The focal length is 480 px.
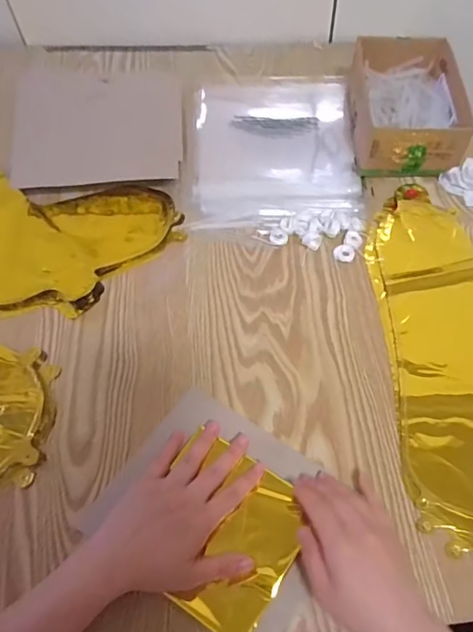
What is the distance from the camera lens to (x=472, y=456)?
0.417m

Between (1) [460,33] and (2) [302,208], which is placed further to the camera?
(1) [460,33]

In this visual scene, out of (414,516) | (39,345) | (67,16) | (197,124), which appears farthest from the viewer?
(67,16)

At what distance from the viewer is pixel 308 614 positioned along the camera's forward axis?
357mm

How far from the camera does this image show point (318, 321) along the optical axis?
0.512 metres

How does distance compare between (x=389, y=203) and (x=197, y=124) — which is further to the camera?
(x=197, y=124)

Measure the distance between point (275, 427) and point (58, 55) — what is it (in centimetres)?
65.9

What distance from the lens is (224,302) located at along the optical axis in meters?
0.529

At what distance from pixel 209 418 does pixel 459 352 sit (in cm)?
26.8

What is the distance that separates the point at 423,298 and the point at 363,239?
0.101 meters

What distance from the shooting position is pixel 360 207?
1.966ft

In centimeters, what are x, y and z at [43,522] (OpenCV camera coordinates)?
(-16.6, 18.0, 41.2)

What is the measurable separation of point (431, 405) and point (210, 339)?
0.763ft

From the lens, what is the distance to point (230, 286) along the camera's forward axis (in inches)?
21.34

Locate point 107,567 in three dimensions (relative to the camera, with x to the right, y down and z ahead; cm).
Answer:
(-9.7, 19.0, 35.0)

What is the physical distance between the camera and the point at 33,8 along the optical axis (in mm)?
774

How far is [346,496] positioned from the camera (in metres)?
0.380

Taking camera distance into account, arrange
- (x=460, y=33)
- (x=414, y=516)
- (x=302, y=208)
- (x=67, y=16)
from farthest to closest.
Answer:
1. (x=460, y=33)
2. (x=67, y=16)
3. (x=302, y=208)
4. (x=414, y=516)

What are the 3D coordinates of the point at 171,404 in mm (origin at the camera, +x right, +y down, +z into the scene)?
(-62, 87, 467)

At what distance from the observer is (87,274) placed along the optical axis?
0.551 metres

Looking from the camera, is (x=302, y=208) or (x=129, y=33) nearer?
(x=302, y=208)

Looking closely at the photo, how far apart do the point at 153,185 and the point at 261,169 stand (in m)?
0.139

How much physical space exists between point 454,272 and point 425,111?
23.6cm
